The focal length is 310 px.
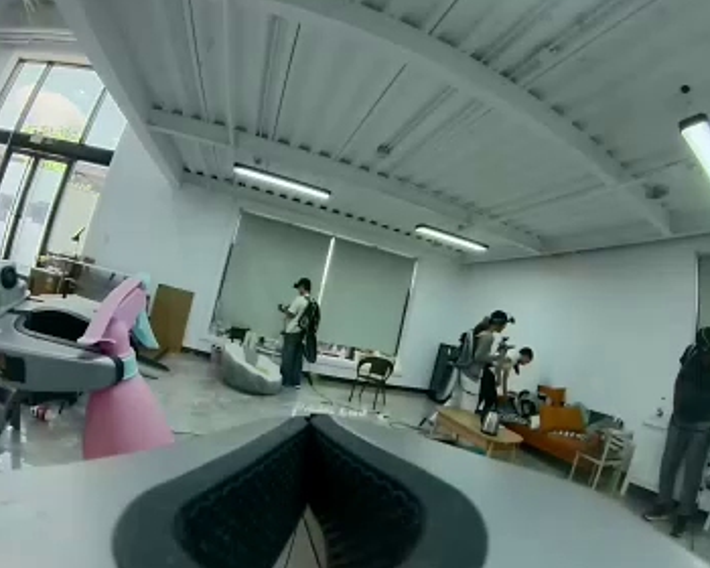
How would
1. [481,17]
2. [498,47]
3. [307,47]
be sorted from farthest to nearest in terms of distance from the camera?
[307,47] → [498,47] → [481,17]

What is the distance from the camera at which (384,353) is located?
19.088 feet

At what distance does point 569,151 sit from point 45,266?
6961 mm

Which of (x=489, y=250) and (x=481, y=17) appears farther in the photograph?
(x=489, y=250)

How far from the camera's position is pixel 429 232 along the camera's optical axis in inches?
159.80

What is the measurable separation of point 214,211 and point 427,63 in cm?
423.9

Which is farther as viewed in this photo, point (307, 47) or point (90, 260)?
point (90, 260)

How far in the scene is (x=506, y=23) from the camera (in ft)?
4.313

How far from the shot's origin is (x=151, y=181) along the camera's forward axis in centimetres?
429.1

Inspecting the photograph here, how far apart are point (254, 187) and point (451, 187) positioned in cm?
316.7

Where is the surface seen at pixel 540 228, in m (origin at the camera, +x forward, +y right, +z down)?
(4.057, 2.650, -0.763)

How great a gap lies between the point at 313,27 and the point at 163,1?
1045mm

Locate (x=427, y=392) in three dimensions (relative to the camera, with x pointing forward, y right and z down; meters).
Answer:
(5.856, 1.435, 2.120)

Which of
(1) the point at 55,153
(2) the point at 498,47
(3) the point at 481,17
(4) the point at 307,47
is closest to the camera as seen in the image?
(3) the point at 481,17

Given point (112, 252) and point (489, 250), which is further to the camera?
point (489, 250)

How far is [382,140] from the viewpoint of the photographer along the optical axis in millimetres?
2813

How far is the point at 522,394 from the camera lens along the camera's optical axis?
12.900ft

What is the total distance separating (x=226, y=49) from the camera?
1621 mm

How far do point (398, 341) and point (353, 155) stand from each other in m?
3.806

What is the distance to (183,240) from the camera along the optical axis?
4534 mm

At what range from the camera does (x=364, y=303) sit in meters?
5.701

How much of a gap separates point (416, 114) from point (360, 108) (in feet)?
1.565

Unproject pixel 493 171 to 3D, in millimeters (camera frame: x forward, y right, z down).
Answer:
(2934, 1439, -1129)
